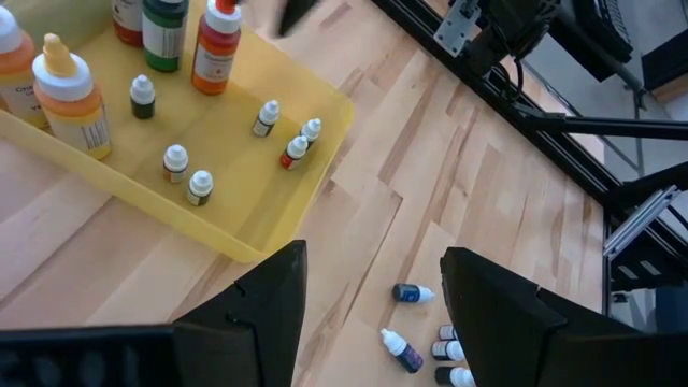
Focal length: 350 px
Query: Checking: how far is the spot at pixel (253, 162) from my camera right now? Measure in centimetres. Tell me briefly.
Result: Maybe 35.0 cm.
Query: How far is the spot at pixel (671, 114) from me, looking through this camera? Measure in centimetres. Tell me briefly.
Result: I'd estimate 345.1 cm.
Query: Between the spot at pixel (671, 114) and the spot at pixel (602, 290), what's the distance? Measure in centimetres. Tell me briefly.
Result: I'd say 418.6 cm.
Query: Which one's nearer, the spot at pixel (28, 159) or the spot at pixel (647, 132)? Tell me briefly.
Result: I'd say the spot at pixel (28, 159).
Query: How much is the distance from the spot at pixel (647, 132) to the spot at pixel (440, 51)? Measure in centimetres. Tell me briefly.
Result: Approximately 33.4 cm.
Query: How far is it from the spot at pixel (28, 159) over to the spot at pixel (390, 30)? Measure in centimetres. Tell me briefly.
Result: Somewhere around 47.9 cm.
